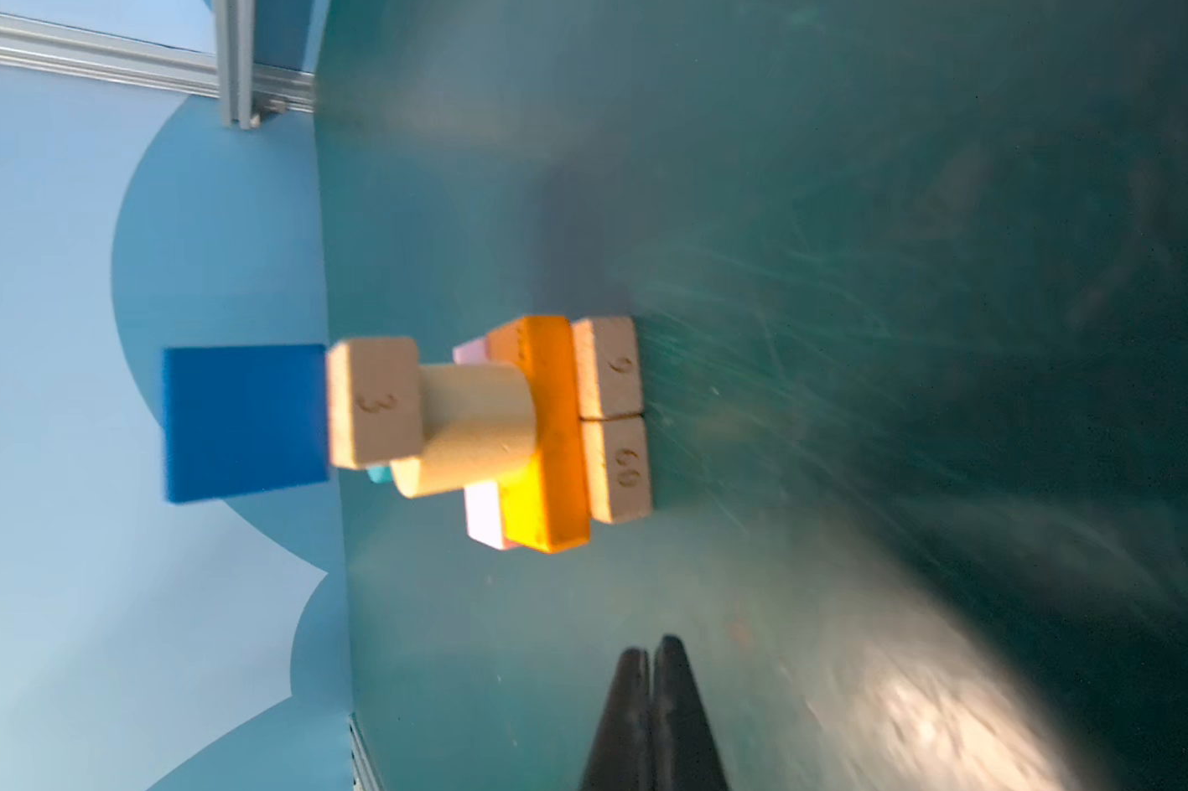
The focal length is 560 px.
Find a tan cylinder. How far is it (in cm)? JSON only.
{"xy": [477, 398], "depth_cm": 13.5}
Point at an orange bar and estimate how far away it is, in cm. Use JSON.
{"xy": [544, 492], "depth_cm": 14.6}
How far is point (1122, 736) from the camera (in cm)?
7.2
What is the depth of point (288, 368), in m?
0.125
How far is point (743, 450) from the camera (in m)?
0.124
